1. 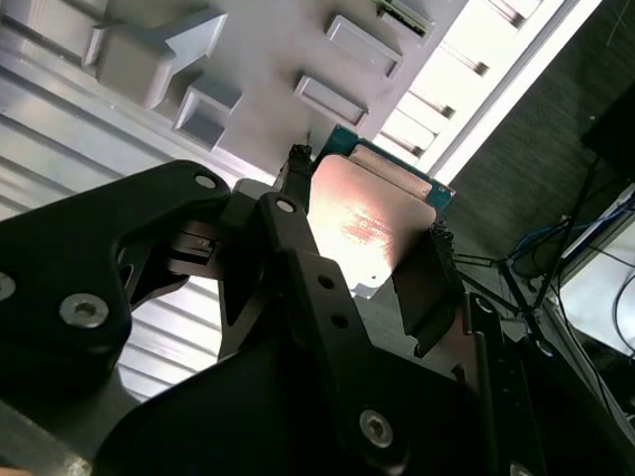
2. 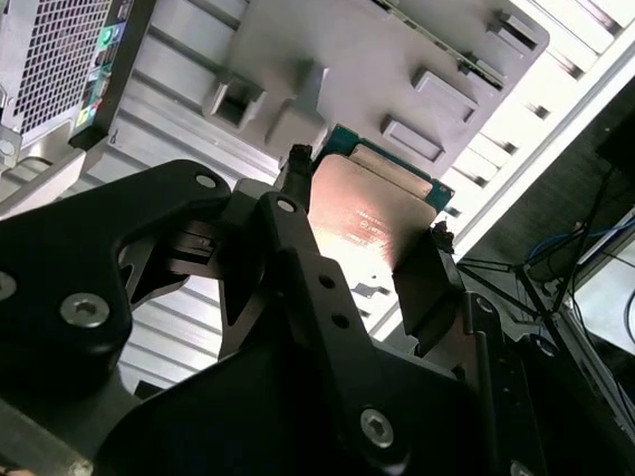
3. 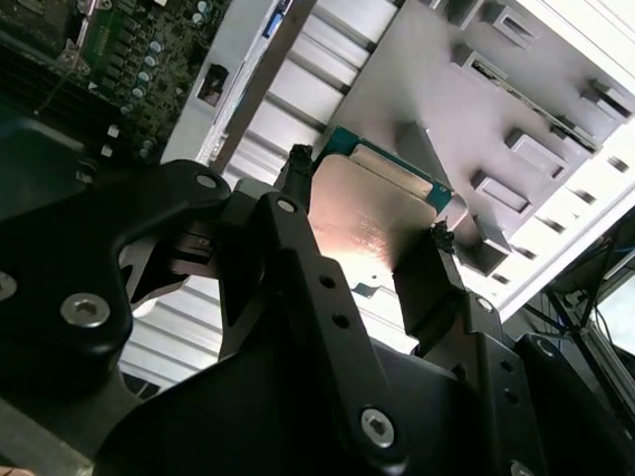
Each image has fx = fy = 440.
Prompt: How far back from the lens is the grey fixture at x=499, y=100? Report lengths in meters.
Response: 0.372

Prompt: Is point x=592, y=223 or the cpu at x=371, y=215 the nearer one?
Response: cpu at x=371, y=215

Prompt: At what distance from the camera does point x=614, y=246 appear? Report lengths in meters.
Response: 1.244

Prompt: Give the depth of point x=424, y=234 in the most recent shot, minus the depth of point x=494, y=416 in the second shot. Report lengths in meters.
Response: 0.069

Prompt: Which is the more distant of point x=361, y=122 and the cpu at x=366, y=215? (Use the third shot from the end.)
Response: point x=361, y=122

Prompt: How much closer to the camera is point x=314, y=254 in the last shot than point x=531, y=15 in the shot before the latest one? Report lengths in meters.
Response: 0.250

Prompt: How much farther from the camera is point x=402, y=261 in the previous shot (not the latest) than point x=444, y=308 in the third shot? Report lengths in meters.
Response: 0.027

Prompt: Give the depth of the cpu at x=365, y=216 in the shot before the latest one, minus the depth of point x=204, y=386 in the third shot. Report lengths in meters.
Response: 0.078

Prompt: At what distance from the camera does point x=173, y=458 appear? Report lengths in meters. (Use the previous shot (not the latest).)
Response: 0.054

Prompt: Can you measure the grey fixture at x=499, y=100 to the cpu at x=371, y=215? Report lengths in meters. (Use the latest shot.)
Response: 0.289

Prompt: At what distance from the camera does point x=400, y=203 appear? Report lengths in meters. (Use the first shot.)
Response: 0.140

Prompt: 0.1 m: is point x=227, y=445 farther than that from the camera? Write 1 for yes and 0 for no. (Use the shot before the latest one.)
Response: 0

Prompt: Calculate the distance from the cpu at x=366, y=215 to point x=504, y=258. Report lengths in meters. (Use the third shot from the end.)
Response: 1.294

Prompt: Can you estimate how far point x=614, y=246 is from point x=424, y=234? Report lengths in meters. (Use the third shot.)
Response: 1.372

